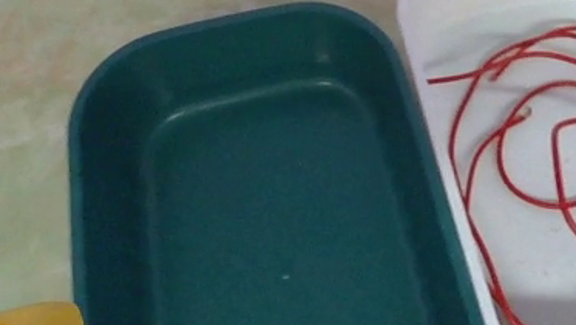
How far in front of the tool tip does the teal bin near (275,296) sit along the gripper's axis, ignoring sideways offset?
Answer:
15.9 cm along the approach axis.
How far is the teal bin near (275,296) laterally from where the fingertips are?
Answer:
My estimate is 5.9 cm left.
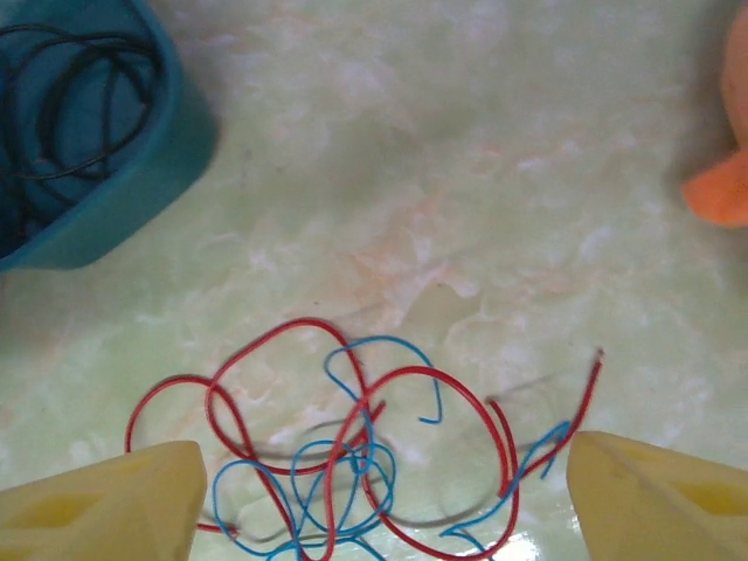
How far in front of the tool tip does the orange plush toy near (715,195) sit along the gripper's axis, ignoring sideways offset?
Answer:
14.0 cm along the approach axis.
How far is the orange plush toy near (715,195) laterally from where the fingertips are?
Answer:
My estimate is 15.7 cm right.
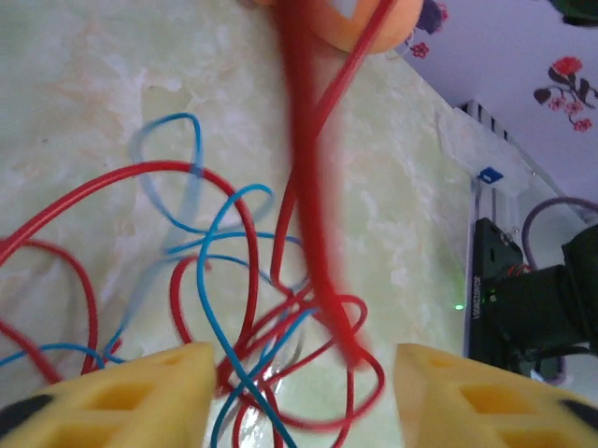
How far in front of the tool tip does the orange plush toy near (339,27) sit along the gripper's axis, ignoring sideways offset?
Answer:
26.8 cm along the approach axis.
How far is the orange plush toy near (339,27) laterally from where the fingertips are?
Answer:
My estimate is 2.7 cm right.
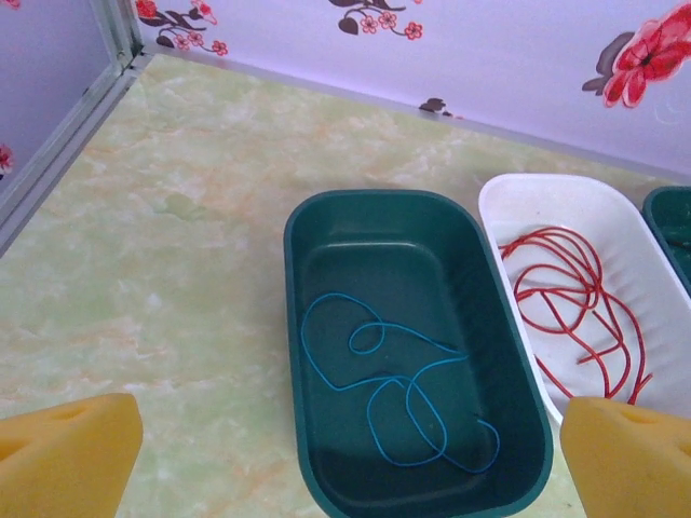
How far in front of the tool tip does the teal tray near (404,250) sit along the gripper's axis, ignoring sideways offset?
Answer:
28.8 cm along the approach axis.
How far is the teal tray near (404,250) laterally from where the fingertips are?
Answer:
My estimate is 4.9 cm right.
